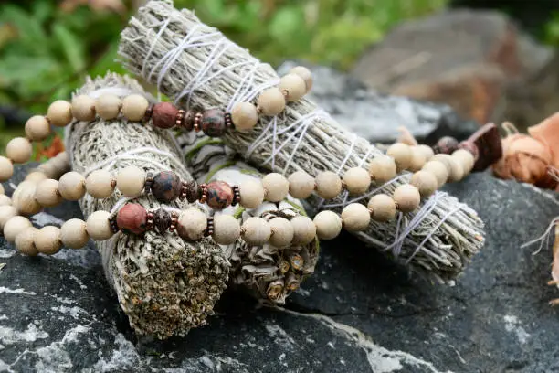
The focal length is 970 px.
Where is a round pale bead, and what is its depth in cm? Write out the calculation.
Location: (26, 198)
Edges: (23, 182), (29, 215)
Apparent span = sqrt((29 - 23)**2 + (215 - 182)**2) = 34 px
Actual span ~ 1.0 cm
Distance = focal length * actual span / apparent span = 970 * 1.0 / 34 = 28.5 cm
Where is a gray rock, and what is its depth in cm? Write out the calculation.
Location: (380, 109)
Edges: (278, 70), (469, 134)
Apparent span = sqrt((469 - 278)**2 + (134 - 70)**2) = 201 px
Actual span ~ 8.4 cm
Distance = focal length * actual span / apparent span = 970 * 8.4 / 201 = 40.5 cm
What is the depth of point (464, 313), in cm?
30.9
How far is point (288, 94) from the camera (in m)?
0.296
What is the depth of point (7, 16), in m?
0.521
